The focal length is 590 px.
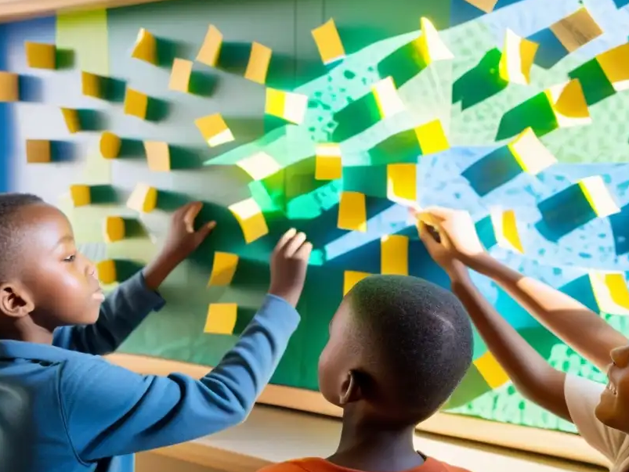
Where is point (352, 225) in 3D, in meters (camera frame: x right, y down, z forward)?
(0.07, -0.02, 1.04)

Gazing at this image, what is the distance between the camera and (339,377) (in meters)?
0.69

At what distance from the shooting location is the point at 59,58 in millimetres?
1310

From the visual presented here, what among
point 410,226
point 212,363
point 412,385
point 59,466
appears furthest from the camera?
point 212,363

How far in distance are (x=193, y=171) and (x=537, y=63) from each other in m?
0.66

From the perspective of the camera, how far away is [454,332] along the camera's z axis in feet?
2.18

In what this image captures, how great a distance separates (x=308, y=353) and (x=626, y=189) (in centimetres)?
61

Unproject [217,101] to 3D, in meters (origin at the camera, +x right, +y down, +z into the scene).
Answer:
(-0.19, -0.26, 1.15)

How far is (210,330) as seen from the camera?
1.17 metres

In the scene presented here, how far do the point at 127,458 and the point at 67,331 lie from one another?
0.95 ft

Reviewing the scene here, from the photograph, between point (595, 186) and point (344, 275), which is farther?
point (344, 275)

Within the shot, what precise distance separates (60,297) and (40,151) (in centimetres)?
63

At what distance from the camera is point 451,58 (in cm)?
95

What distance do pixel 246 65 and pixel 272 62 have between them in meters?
0.06

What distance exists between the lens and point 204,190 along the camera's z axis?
118 cm

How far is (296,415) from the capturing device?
113cm

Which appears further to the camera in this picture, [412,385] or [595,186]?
[595,186]

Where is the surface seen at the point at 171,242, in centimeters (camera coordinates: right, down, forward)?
(-28, 1, 117)

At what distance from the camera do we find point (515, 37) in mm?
898

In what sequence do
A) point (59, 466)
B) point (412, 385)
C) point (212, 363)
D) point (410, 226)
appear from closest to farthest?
point (412, 385) → point (59, 466) → point (410, 226) → point (212, 363)

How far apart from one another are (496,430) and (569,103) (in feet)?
1.75

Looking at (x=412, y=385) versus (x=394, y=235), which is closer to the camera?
(x=412, y=385)

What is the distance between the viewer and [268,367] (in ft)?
2.87
